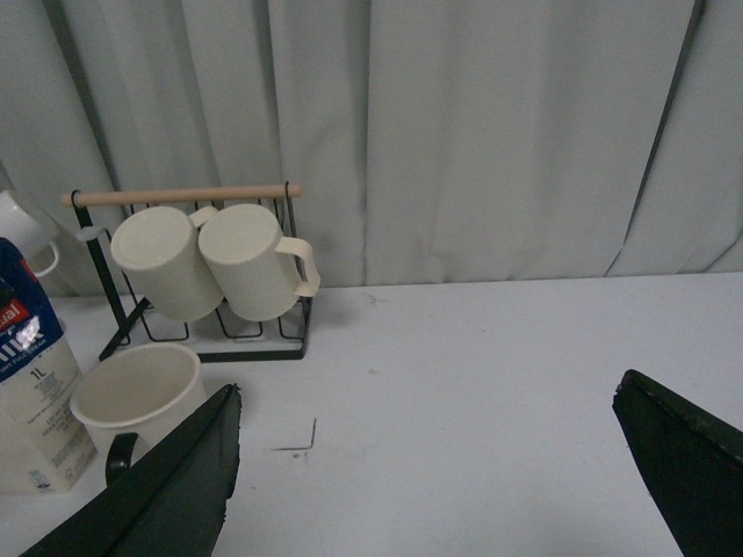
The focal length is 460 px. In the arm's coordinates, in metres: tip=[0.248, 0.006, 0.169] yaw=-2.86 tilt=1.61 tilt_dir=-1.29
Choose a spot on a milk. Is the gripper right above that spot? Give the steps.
Milk: pixel (29, 384)
Where the gripper would land: below the image
Offset right in the image: about -0.262 m
Offset up in the image: about 0.182 m
Image right, in the arm's axes = (cos(yaw), sin(yaw)) = (cos(-2.86), sin(-2.86)) = (-0.961, -0.278)
Image up, in the arm's axes = (-sin(yaw), cos(yaw)) = (0.278, -0.961)
Move = offset right * image right + offset up * image up = -0.262 * (-0.961, -0.278) + 0.182 * (0.278, -0.961) = (0.302, -0.102) m
Goal = tip + move = (0.248, 0.006) + (0.302, -0.102) = (0.550, -0.096) m
Distance to move = sqrt(0.302^2 + (-0.102)^2) = 0.319 m
Lined up (within 0.02 m)? 0.319 >= 0.02, so no
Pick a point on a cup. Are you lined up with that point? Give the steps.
Cup: pixel (134, 389)
Where the gripper would land: below the image
Offset right in the image: about -0.224 m
Offset up in the image: about 0.237 m
Image right, in the arm's axes = (cos(yaw), sin(yaw)) = (cos(-2.86), sin(-2.86)) = (-0.961, -0.278)
Image up, in the arm's axes = (-sin(yaw), cos(yaw)) = (0.278, -0.961)
Move = offset right * image right + offset up * image up = -0.224 * (-0.961, -0.278) + 0.237 * (0.278, -0.961) = (0.281, -0.165) m
Goal = tip + move = (0.248, 0.006) + (0.281, -0.165) = (0.529, -0.159) m
Distance to move = sqrt(0.281^2 + (-0.165)^2) = 0.326 m
Lined up (within 0.02 m)? 0.326 >= 0.02, so no
